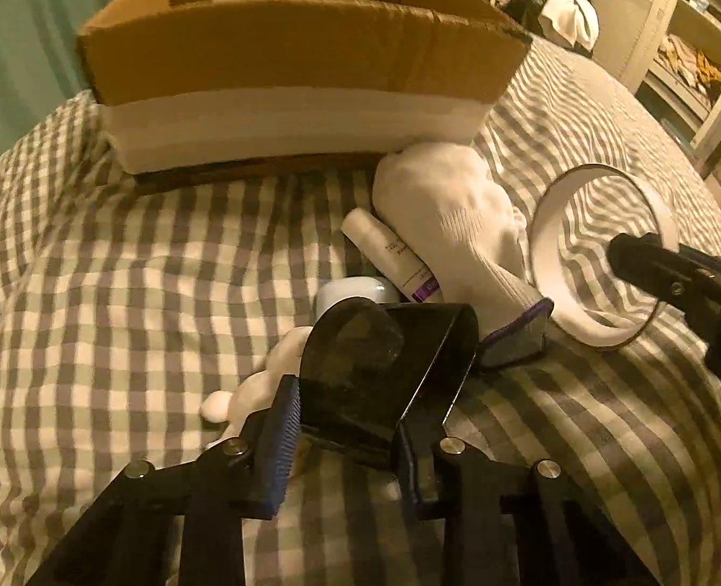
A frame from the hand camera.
[request] From this vantage point, how far off is the open cardboard box at column 295, row 48?
A) 7 cm
B) 10 cm
[reply] B
[request] If you measured from the camera, would the point at column 509, row 162 or the point at column 265, row 162 be closer?
A) the point at column 265, row 162
B) the point at column 509, row 162
[reply] A
[request] From where this photo was taken, how far away is the point at column 397, row 519?
A) 4 cm
B) 9 cm
C) 6 cm
[reply] B
[request] Between the white sock at column 461, row 225 and the open cardboard box at column 295, row 48, what's the distance?
A) 11 cm
B) 18 cm
C) 46 cm
D) 28 cm
[reply] A
[request] Is the white sock at column 461, row 225 in excess of 30 cm from the lens?
A) Yes
B) No
[reply] B
